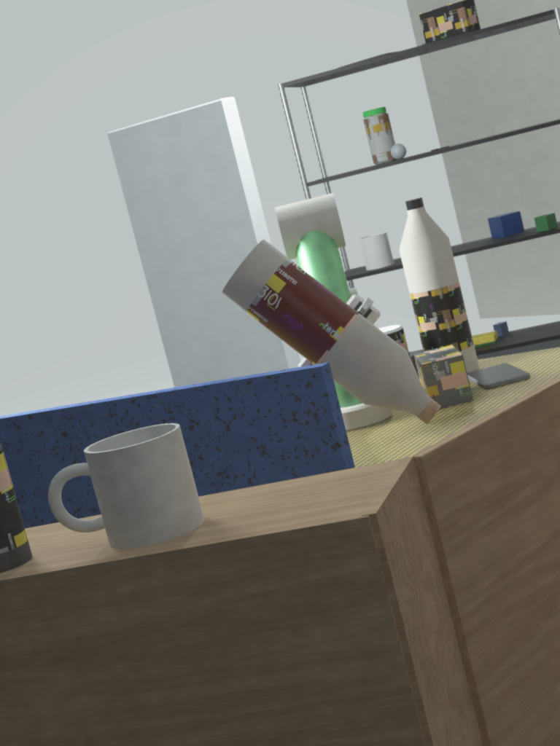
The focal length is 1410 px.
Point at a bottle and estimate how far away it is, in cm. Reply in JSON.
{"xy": [327, 332], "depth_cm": 176.8}
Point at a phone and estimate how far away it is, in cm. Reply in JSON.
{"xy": [497, 376], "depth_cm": 228.3}
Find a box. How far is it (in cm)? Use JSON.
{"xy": [444, 376], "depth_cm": 216.5}
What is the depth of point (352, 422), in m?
2.17
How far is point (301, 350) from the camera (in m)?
1.79
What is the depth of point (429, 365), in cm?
216.3
